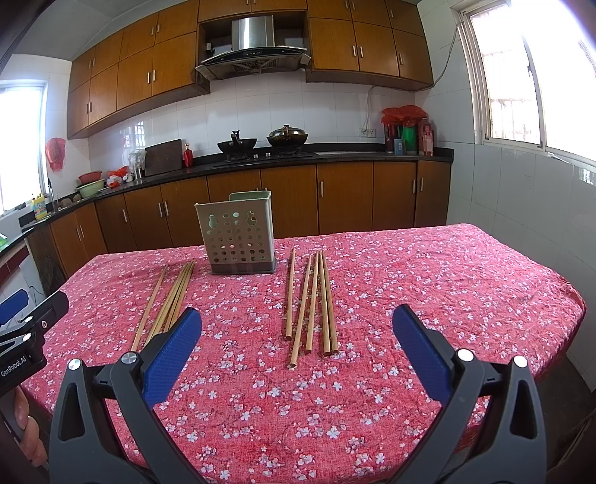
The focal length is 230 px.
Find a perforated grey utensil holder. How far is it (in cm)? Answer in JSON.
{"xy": [237, 227], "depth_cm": 38.1}
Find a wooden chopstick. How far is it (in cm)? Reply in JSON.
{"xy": [307, 276], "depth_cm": 38.7}
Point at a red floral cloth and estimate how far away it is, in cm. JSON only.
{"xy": [348, 416], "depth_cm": 16.5}
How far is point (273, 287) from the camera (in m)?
0.371
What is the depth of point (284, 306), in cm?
32.4
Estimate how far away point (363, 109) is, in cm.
181.6
